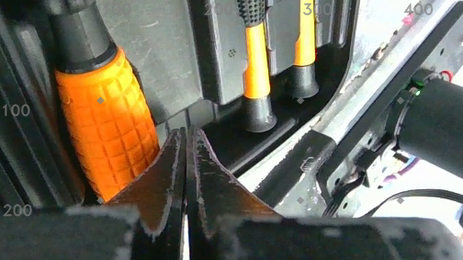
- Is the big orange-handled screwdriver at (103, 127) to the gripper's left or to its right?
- left
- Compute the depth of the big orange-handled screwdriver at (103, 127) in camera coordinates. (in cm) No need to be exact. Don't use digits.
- eleven centimetres
